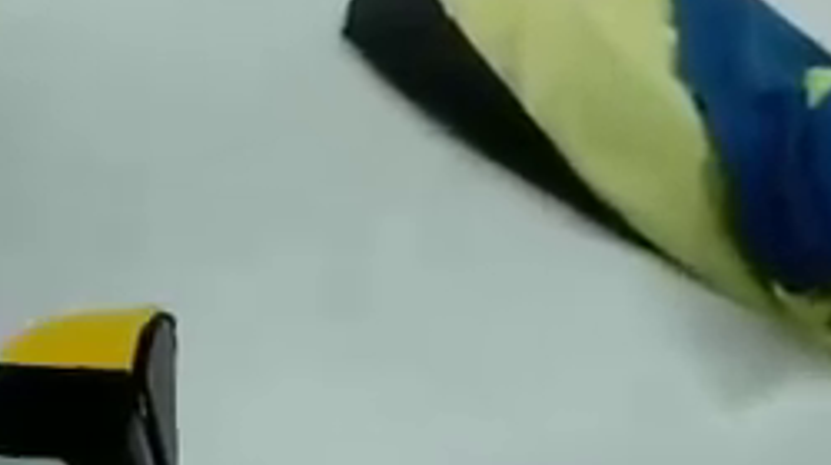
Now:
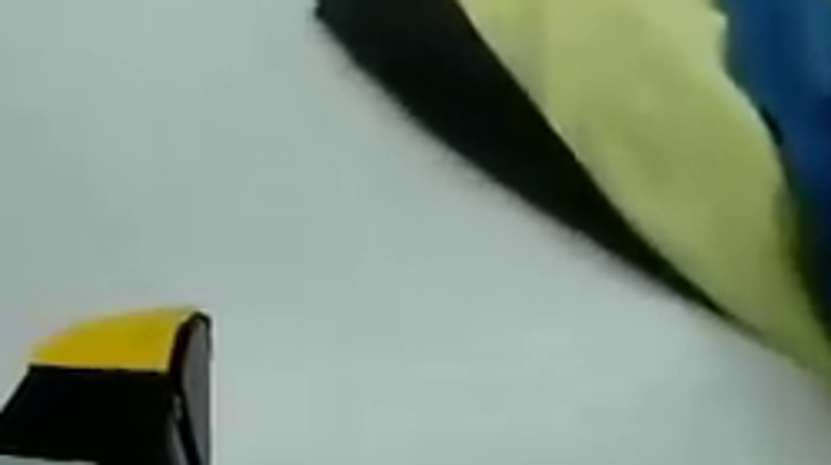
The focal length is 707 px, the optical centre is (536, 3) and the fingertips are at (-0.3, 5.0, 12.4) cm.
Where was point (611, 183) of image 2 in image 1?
[588, 172]
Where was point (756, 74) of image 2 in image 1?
[698, 75]
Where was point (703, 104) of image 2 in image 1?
[655, 101]
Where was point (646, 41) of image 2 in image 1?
[612, 53]
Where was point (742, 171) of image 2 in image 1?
[683, 152]
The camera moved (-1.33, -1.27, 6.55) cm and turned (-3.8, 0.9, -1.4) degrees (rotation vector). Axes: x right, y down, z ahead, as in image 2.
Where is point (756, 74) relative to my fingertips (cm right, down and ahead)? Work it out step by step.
In image 1: (698, 75)
Lens distortion: small
Corrected for the turn = (698, 75) rotated by (3.8, -0.9, 1.4) degrees = (684, 31)
Shift in x = 684 - 756 = -72 px
Pixels from centre = 684 - 536 = 148 px
Depth = (focal length · move right - pixels from centre · move ahead) / shift = (707 · (-1.33) - 148 · 6.55) / (-72) = (-940.31 - 969.4) / (-72) = -1909.71 / (-72) = 26.5 cm
Right of the camera ≈ 8.6 cm
Down from the camera ≈ 2.8 cm
Offset = (right, down, depth) - fingertips = (8.6, 2.8, 26.5) - (-0.3, 5.0, 12.4) = (8.9, -2.2, 14.1) cm
Is that point where the fingertips would close? no
